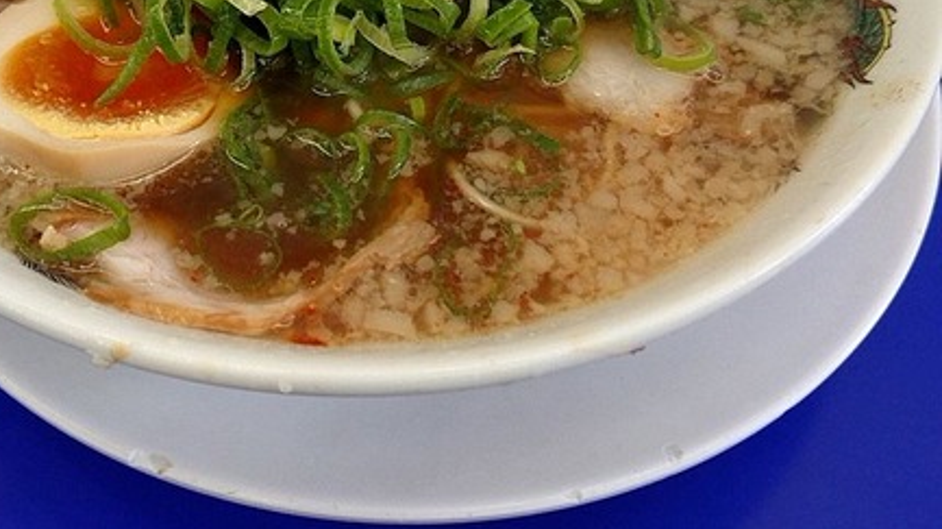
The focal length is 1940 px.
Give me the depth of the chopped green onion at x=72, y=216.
The depth is 351 millimetres.
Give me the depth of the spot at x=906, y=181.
The depth is 384 millimetres.
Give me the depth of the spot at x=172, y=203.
The depth is 360 millimetres.
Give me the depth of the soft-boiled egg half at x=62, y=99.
The depth is 364 millimetres.
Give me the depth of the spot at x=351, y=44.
The depth is 366 millimetres.
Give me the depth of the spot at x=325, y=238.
The depth is 355 millimetres.
